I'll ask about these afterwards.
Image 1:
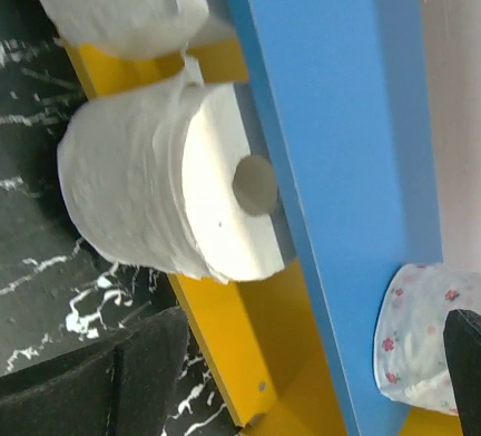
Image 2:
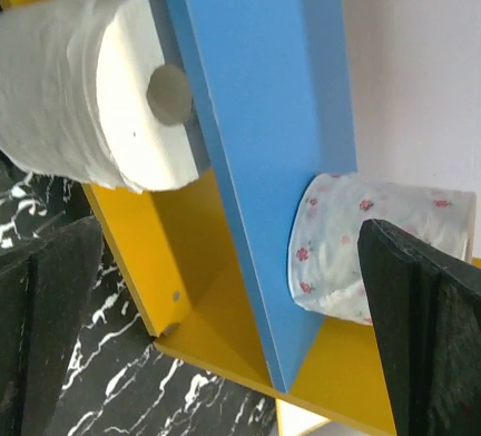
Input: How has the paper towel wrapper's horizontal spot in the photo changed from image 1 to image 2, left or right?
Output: Left
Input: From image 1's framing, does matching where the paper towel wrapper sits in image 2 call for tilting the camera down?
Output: Yes
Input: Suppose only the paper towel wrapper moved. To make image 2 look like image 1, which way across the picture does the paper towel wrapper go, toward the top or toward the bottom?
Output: Toward the bottom
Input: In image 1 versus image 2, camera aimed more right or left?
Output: Left
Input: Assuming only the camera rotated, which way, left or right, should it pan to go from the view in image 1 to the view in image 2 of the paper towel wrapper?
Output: Right
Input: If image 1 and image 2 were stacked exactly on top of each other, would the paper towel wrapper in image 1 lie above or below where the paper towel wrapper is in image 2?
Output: Below
